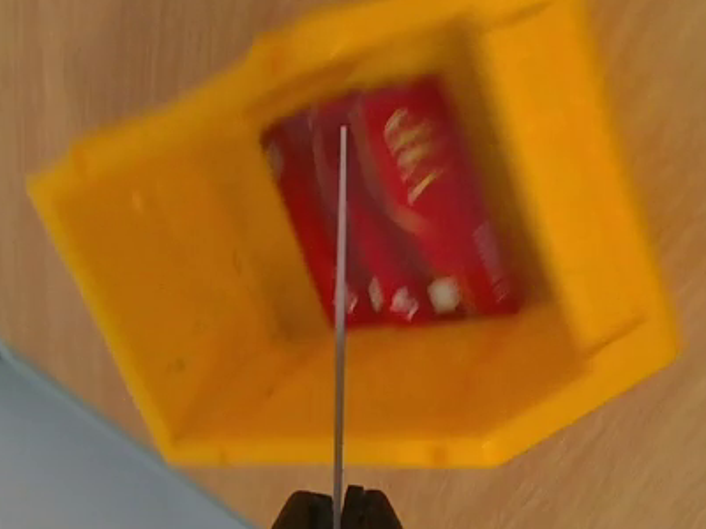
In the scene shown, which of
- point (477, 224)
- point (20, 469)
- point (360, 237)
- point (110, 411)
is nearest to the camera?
point (477, 224)

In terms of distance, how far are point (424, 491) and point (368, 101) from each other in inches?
7.02

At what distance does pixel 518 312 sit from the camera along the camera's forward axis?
0.238 metres

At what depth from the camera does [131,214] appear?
25.9 centimetres

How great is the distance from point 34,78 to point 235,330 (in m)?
0.165

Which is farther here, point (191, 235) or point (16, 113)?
point (16, 113)

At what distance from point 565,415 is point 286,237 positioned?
0.456 feet

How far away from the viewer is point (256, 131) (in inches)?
10.52

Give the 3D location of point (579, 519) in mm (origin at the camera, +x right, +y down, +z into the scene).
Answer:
(90, 101, 274)

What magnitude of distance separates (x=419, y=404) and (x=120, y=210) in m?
0.131

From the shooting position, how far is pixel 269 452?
0.230 meters

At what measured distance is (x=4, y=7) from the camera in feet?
1.062

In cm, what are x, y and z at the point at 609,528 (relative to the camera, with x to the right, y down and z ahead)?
(10.0, 10.3, 26.8)

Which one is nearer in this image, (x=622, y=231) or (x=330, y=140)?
(x=622, y=231)

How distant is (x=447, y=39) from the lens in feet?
0.673

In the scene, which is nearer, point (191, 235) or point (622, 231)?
point (622, 231)

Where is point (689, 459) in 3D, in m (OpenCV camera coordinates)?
(0.116, 0.068, 0.240)

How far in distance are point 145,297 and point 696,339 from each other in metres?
0.192

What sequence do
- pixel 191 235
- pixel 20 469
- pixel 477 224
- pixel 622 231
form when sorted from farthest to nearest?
1. pixel 20 469
2. pixel 191 235
3. pixel 477 224
4. pixel 622 231

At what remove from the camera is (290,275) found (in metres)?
0.291

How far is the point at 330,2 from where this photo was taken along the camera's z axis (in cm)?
23.8

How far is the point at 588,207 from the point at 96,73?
0.230m

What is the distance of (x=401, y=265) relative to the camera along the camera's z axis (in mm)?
256
